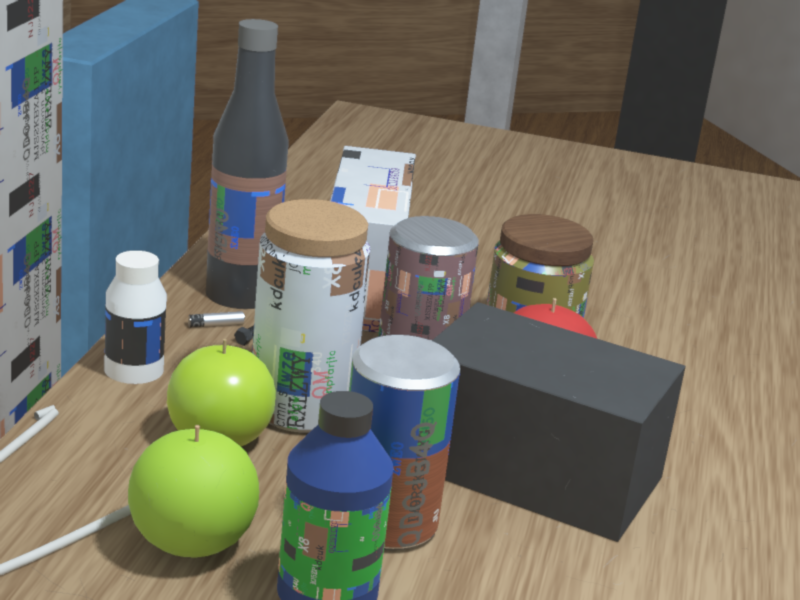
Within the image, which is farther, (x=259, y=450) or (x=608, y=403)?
(x=259, y=450)

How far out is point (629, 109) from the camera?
3497mm

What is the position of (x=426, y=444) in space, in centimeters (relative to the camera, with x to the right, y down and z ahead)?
(1.6, 8.7, 87.9)

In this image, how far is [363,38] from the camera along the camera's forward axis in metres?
4.26

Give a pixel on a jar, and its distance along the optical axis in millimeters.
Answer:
(309, 304), 980 millimeters

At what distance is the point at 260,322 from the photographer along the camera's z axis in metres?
1.01

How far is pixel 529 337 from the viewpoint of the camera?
39.33 inches

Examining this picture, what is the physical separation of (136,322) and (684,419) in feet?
1.37

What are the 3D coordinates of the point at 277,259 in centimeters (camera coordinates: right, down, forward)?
(-8.2, -2.7, 97.5)

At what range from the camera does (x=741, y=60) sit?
4.52 metres

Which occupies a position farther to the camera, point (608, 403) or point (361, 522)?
point (608, 403)

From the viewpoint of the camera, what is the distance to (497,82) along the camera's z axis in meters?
4.03

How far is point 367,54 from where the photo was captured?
14.076 ft

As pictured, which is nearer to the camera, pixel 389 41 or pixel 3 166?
pixel 3 166

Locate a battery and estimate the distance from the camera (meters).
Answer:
(216, 319), 1.158 meters

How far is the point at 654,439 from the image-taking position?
3.145 ft

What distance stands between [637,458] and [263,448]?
0.26 m

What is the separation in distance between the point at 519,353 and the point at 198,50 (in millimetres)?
3273

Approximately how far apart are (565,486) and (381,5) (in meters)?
3.44
